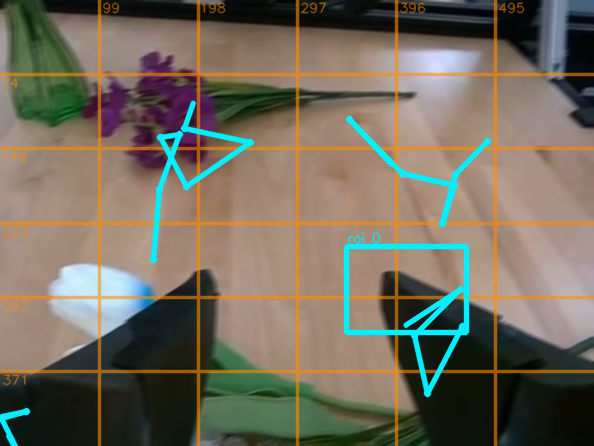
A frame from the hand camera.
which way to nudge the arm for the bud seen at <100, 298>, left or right left
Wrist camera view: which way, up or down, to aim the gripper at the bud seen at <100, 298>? down
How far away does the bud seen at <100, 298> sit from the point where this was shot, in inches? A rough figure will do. 7
